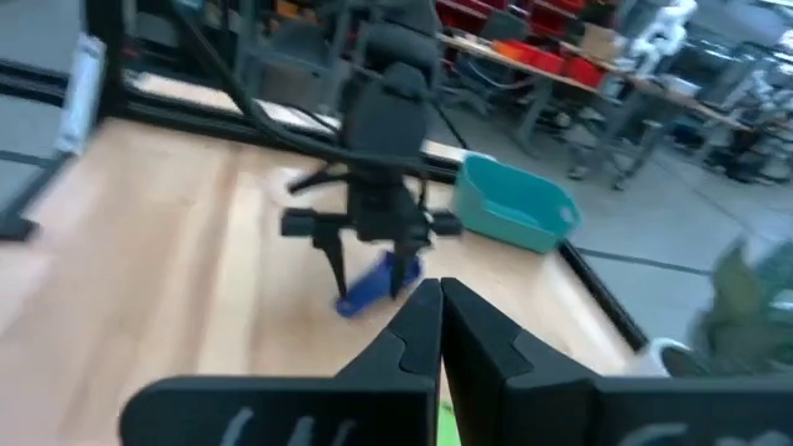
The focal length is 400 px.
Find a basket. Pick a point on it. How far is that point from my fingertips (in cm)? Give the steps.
Where the fingertips would meet: pixel (437, 292), depth ≈ 10.9 cm
Basket: pixel (513, 206), depth ≈ 73.8 cm
Ahead = object depth − fingertip depth = 73.8 − 10.9 = 62.9 cm
Right of the fingertips ≈ 20.2 cm
Down from the fingertips ≈ -5.1 cm
Total distance = √(ahead² + right² + down²) = √(62.9² + 20.2² + (-5.1)²) = 66.3 cm
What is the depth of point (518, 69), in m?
3.52
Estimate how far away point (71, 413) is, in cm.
27.0
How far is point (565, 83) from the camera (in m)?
3.71
